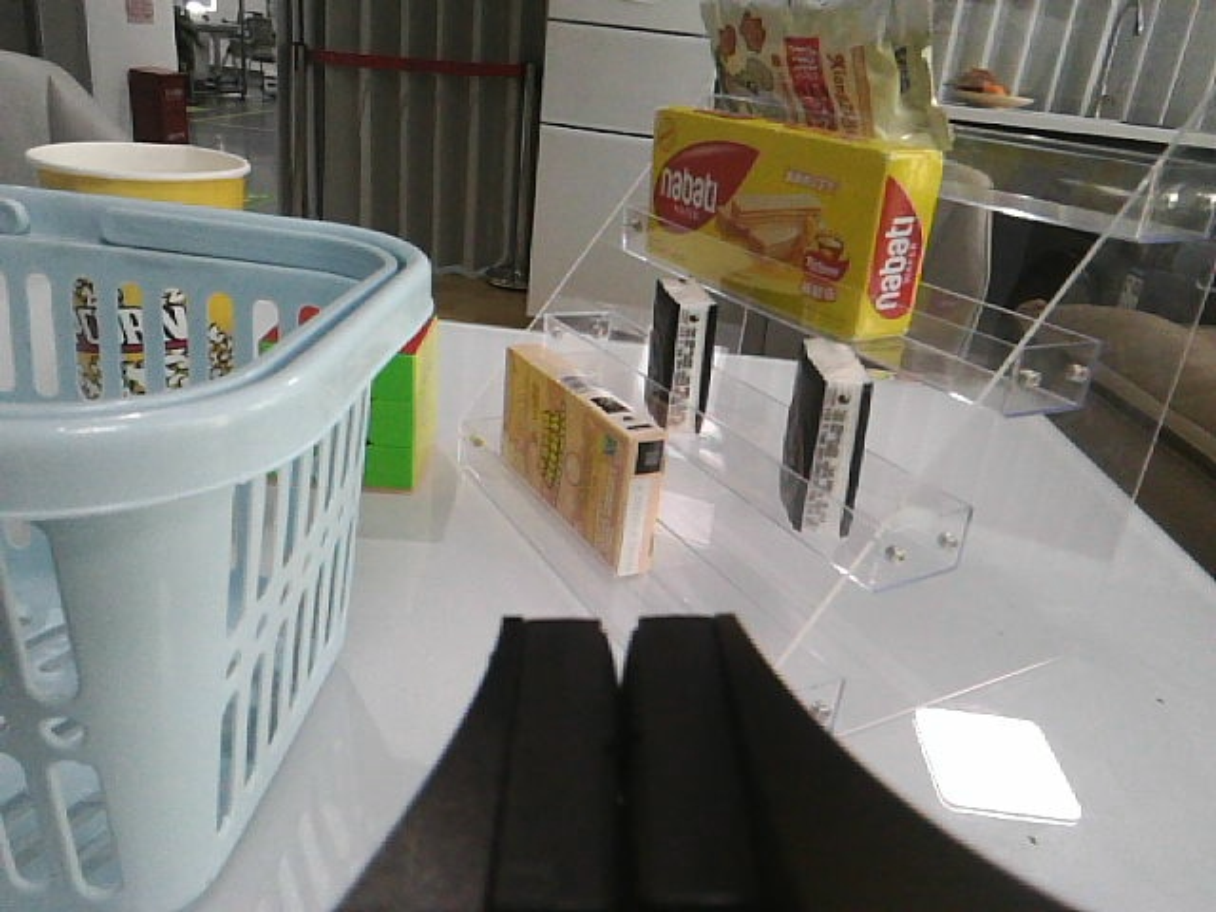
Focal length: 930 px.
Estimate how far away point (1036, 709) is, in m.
0.441
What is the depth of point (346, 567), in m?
0.392
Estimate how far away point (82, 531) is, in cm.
20.9
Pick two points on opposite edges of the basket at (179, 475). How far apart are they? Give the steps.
True size: about 25.0 cm
Opposite edges: (216, 209), (216, 873)
Size in pixels = 873 - 209 = 664 px
